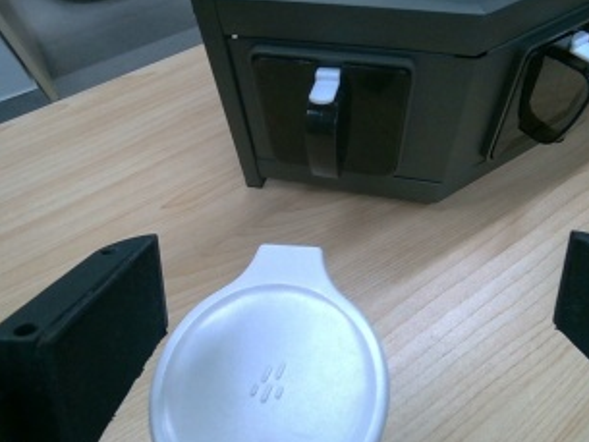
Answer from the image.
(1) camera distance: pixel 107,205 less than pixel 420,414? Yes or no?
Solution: No
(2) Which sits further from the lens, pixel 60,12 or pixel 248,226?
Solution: Pixel 60,12
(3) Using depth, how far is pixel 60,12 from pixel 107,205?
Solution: 200.4 cm
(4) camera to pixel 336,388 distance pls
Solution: 9.4 cm
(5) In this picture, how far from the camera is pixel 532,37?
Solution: 17.8 cm
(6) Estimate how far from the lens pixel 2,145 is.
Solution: 35.7 cm
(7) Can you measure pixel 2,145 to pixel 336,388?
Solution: 37.6 cm
